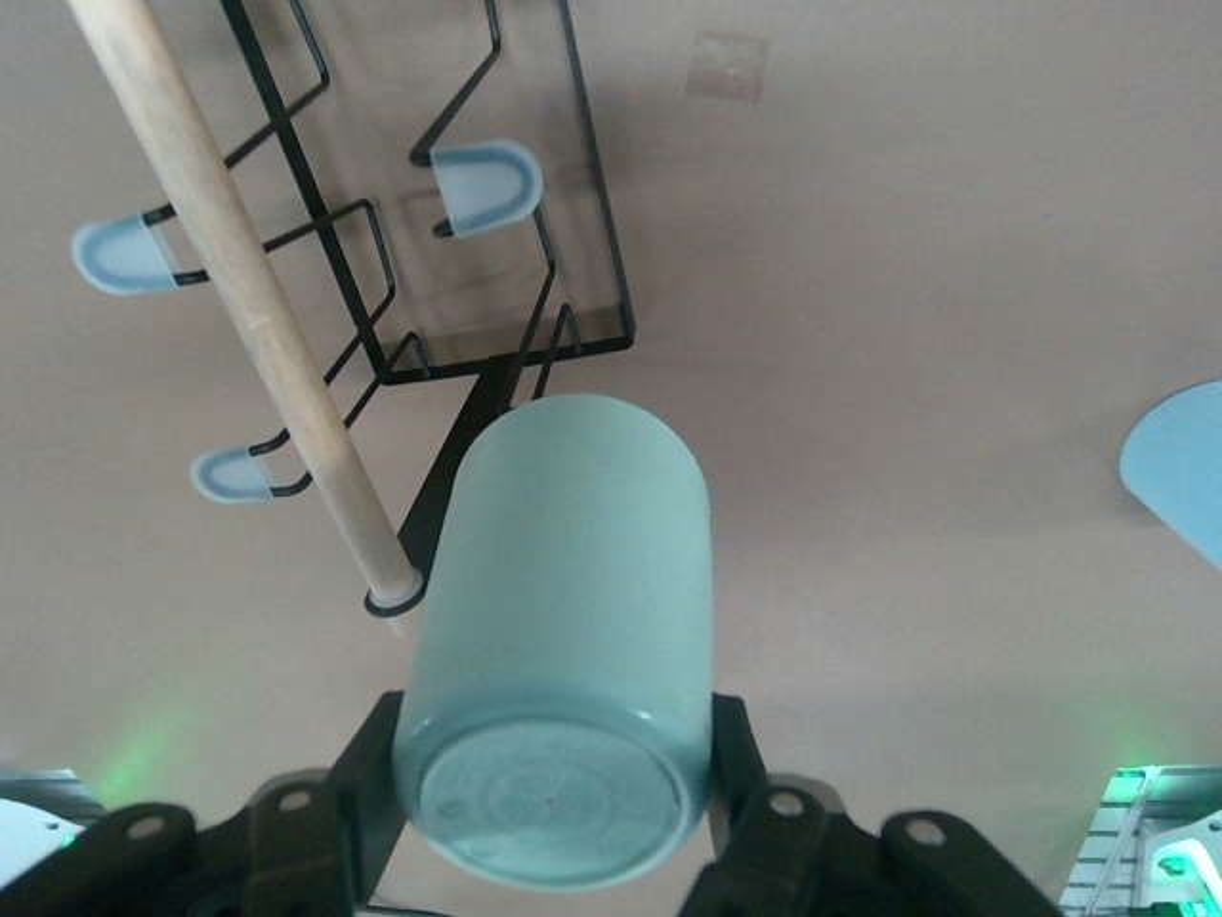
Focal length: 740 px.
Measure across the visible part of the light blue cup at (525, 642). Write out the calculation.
Physical size ≈ 5.6 cm
Edge pixels: (421, 642), (711, 642)
Apparent size = 711 − 421 = 290 px
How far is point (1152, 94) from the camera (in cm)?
28.5
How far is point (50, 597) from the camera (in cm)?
50.2
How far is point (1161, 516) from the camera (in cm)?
36.0
